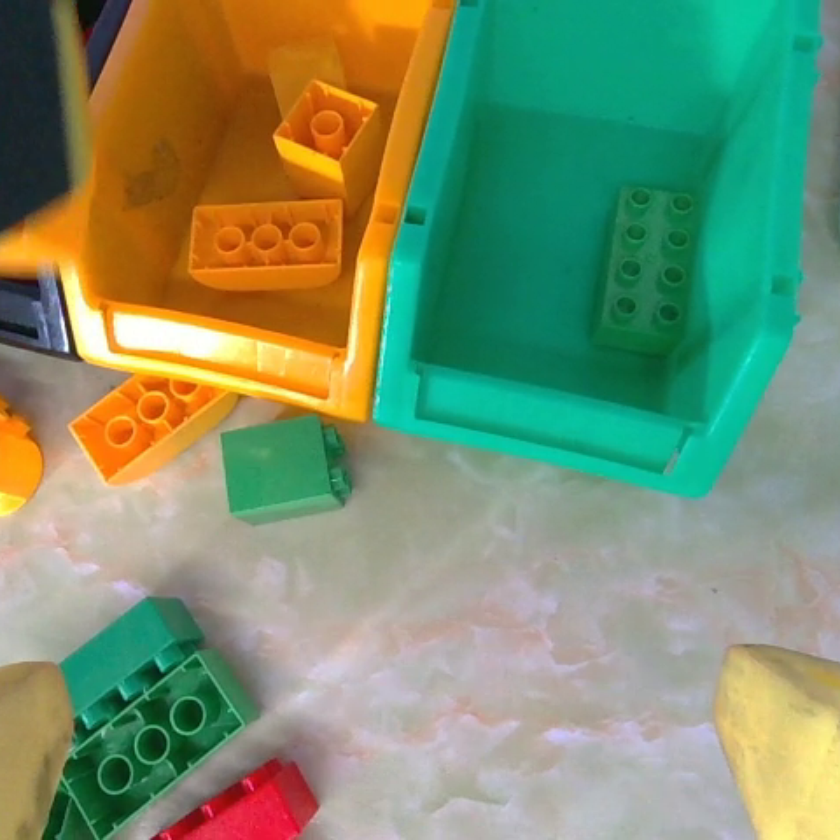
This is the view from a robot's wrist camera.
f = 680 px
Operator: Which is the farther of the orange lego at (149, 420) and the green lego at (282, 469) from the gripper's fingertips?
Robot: the orange lego
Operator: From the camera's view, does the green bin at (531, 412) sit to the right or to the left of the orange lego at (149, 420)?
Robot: right
